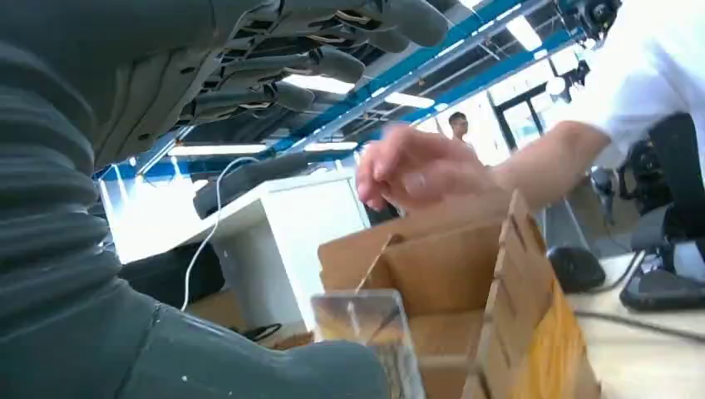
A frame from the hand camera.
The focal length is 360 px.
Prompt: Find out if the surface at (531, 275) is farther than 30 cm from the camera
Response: No

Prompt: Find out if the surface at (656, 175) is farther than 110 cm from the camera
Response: Yes

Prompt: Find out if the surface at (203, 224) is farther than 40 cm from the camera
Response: Yes

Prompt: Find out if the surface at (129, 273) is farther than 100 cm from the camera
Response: No

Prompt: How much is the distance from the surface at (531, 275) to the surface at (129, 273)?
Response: Approximately 71.9 cm

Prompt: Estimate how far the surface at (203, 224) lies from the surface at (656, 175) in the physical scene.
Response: Approximately 167.1 cm

